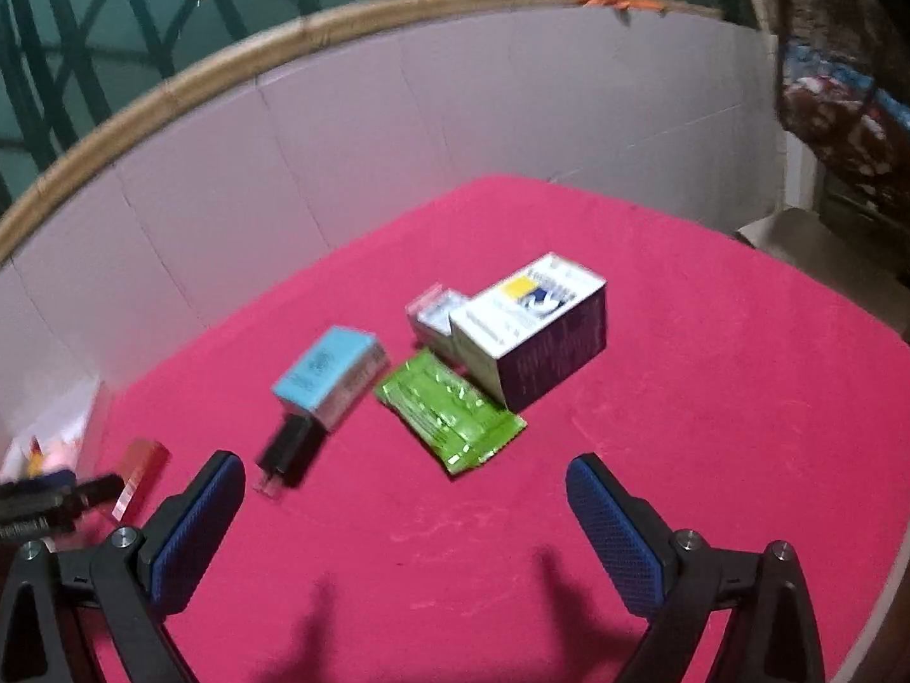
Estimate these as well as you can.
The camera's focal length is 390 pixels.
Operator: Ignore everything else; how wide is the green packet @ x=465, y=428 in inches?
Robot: Approximately 1.7 in.
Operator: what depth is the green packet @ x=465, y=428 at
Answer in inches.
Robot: Roughly 8.2 in from the viewpoint.
